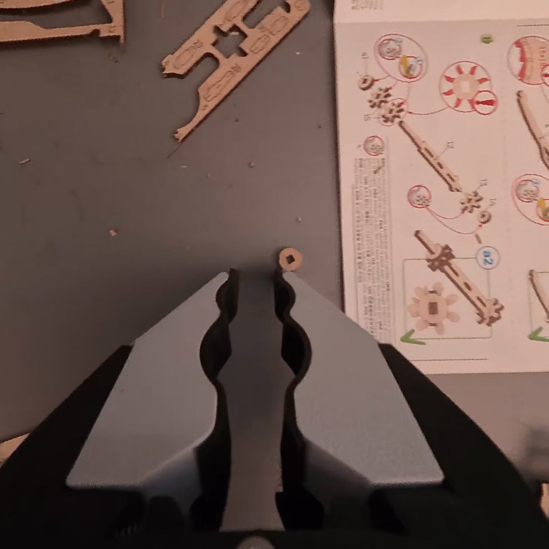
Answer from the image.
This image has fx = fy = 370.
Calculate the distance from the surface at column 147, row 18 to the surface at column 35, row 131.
2.8 inches.
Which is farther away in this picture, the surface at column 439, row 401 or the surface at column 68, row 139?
The surface at column 68, row 139.
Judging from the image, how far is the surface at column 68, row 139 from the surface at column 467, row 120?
6.8 inches.
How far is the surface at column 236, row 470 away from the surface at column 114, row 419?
3.6 inches.
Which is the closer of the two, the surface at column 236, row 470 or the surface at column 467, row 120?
The surface at column 236, row 470.
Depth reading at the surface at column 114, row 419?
2.8 inches.
